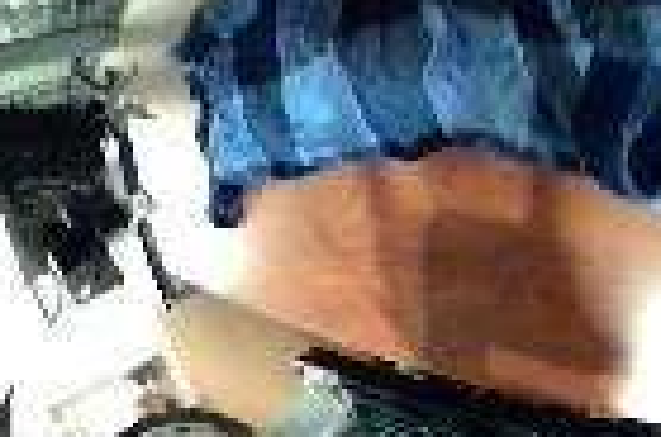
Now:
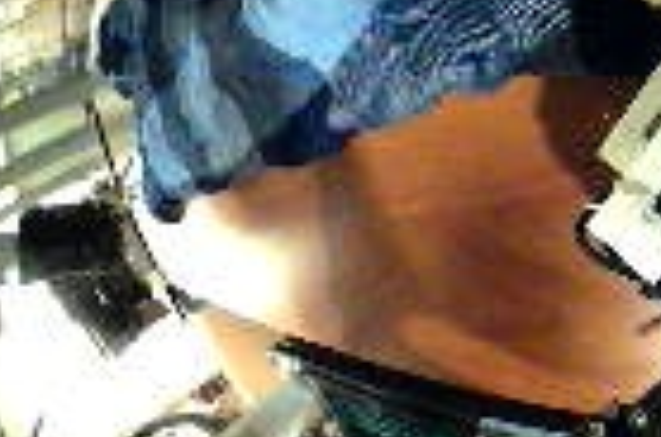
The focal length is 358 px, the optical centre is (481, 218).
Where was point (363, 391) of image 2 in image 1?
[405, 406]
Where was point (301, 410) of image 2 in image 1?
[332, 422]
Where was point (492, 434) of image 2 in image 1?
out of view
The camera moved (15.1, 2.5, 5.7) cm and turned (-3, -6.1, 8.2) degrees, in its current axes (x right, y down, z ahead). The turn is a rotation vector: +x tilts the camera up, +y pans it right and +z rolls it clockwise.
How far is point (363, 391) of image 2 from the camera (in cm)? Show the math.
In image 1: (405, 406)
Lens distortion: too large to triangulate
Estimated depth: about 43.6 cm
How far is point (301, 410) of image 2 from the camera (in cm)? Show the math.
In image 1: (332, 422)
Lens distortion: too large to triangulate
Estimated depth: about 50.8 cm
